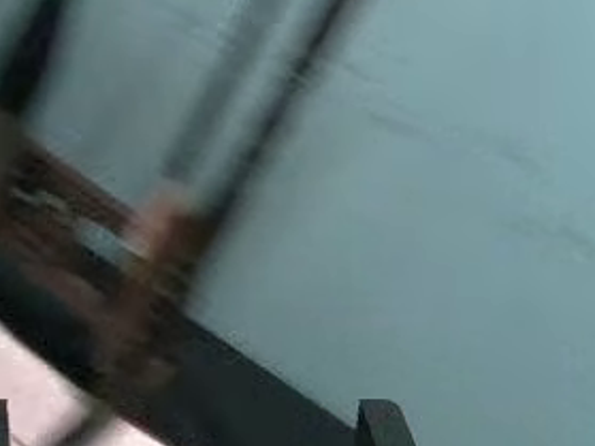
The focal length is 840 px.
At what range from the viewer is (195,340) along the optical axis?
0.490m

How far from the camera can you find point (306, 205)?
0.471 meters

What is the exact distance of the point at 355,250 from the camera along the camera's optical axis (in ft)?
1.545

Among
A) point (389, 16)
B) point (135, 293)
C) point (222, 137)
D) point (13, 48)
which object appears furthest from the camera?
point (222, 137)

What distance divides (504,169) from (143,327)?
201 mm

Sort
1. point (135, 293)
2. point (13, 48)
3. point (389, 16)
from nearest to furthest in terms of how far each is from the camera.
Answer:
point (13, 48), point (135, 293), point (389, 16)

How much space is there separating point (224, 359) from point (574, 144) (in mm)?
217

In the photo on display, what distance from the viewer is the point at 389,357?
0.483m

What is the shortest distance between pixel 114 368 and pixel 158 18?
20.9cm

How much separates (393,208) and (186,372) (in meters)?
0.142

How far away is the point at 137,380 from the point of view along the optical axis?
1.233ft

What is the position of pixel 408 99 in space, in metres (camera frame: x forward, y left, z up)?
(0.441, -0.055, 0.063)

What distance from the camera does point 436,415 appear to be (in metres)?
0.486

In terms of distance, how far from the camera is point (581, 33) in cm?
41.2

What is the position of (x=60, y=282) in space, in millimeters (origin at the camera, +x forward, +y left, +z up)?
(375, 108, -28)

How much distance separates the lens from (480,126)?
1.430ft

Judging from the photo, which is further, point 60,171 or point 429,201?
point 429,201

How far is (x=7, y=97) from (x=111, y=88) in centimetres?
15.1

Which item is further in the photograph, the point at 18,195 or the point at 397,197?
the point at 397,197

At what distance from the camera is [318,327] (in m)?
0.489

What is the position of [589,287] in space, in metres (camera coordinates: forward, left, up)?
(0.446, -0.140, -0.030)

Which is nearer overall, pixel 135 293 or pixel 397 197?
pixel 135 293

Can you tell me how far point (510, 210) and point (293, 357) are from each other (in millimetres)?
147
